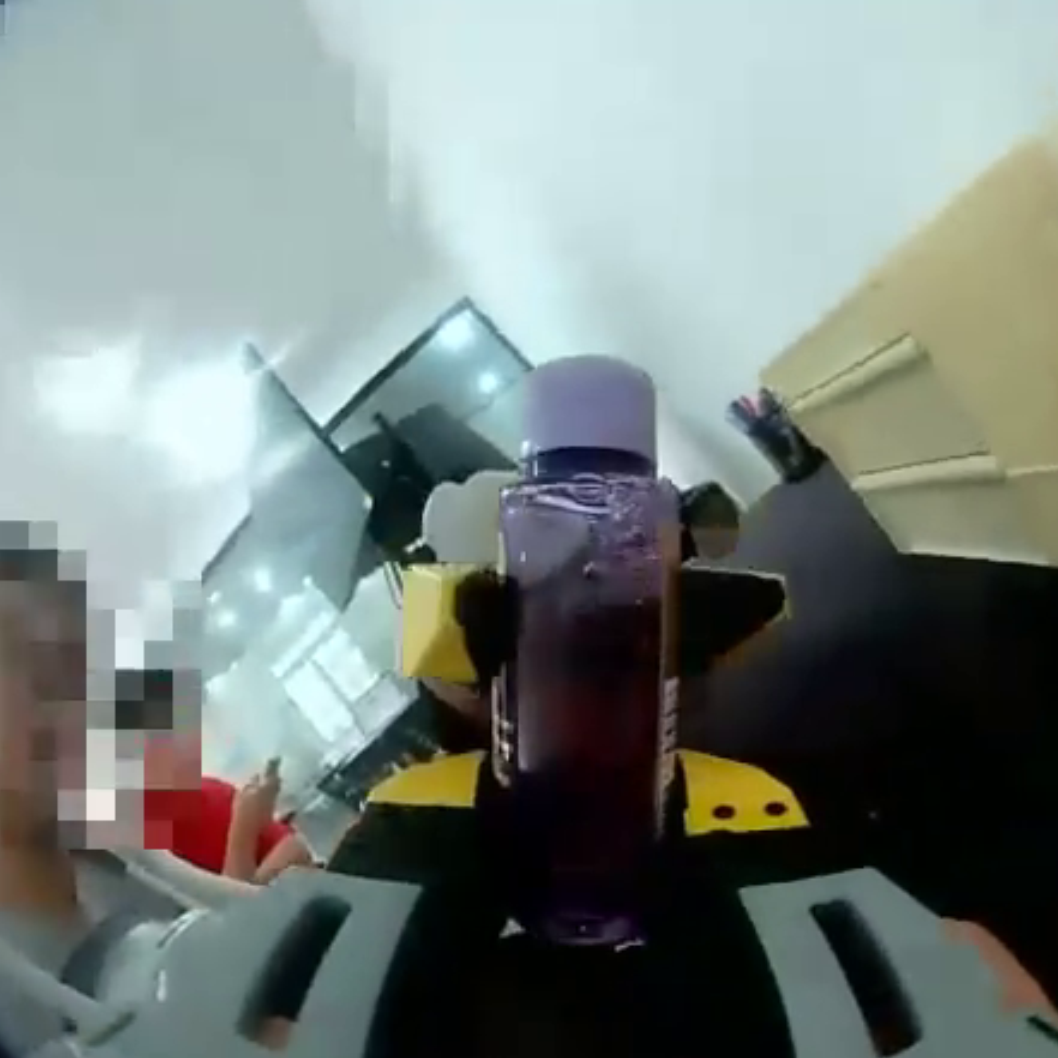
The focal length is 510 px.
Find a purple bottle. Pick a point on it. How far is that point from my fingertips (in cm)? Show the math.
Where the fingertips would meet: at (632, 729), depth ≈ 12.8 cm
Purple bottle: at (586, 521), depth ≈ 8.9 cm
Forward = object depth - fingertip depth = 8.9 - 12.8 = -3.9 cm
Right of the fingertips ≈ -1.2 cm
Down from the fingertips ≈ -5.5 cm
Straight-line distance = √(forward² + right² + down²) = √((-3.9)² + (-1.2)² + (-5.5)²) = 6.8 cm
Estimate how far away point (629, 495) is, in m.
0.090
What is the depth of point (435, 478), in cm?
127.0
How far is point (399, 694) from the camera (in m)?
2.378
